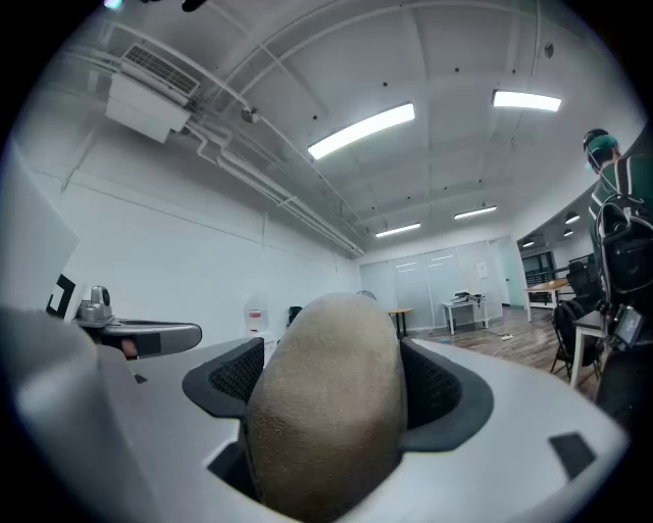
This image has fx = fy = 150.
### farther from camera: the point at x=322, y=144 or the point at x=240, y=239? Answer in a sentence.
The farther one is the point at x=240, y=239.

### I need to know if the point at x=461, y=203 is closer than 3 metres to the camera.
No

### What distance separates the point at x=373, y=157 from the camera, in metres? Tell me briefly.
Close to 2.98 metres.

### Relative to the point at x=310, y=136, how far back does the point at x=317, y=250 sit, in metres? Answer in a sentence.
My estimate is 1.88 metres.

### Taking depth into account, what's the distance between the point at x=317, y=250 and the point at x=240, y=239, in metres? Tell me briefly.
2.22 metres or so.

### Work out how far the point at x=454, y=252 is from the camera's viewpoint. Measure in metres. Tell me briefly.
4.47 metres, roughly.

